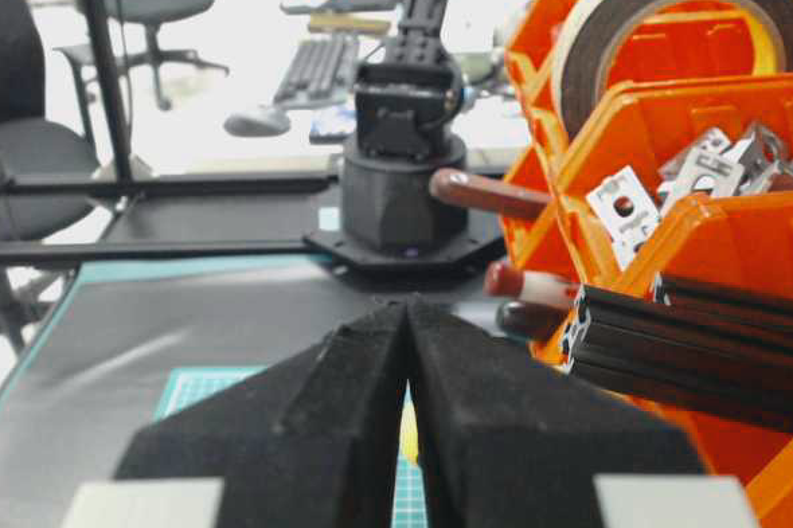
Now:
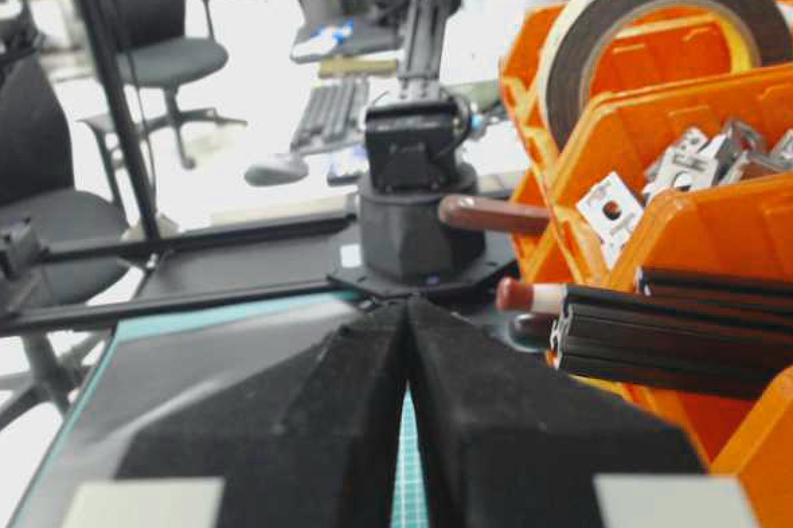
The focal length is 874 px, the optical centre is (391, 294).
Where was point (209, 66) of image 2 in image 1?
[194, 6]
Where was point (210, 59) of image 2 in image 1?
[196, 0]
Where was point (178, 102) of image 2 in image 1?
[158, 40]
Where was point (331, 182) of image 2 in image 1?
[313, 139]
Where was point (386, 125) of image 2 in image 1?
[377, 88]
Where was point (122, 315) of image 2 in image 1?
[88, 257]
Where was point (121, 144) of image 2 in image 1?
[99, 78]
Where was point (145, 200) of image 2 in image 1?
[120, 140]
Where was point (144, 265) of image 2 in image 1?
[113, 206]
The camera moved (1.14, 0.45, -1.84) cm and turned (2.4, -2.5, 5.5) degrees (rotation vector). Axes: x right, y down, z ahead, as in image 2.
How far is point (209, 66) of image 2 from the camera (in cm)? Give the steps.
Match in image 1: (194, 6)
Lens distortion: small
Without the rotation = (194, 6) rotated by (-2.4, 2.5, -5.5) degrees = (212, 66)
Parallax in x = 212 − 209 = 3 px, too small to triangulate
Depth ≈ 287.6 cm
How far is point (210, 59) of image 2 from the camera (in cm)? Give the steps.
Match in image 1: (196, 0)
Lens distortion: small
Without the rotation = (196, 0) rotated by (-2.4, 2.5, -5.5) degrees = (213, 60)
Parallax in x = 213 − 210 = 3 px, too small to triangulate
Depth ≈ 290.1 cm
